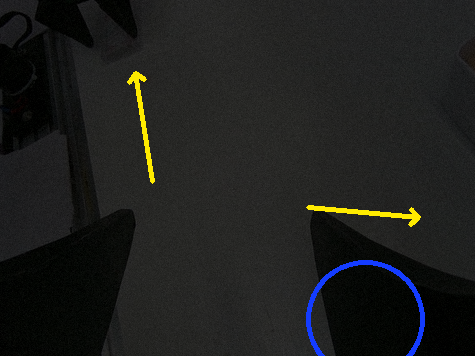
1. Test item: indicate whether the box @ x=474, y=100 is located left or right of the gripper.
right
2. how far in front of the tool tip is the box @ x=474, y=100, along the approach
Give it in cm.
13.3
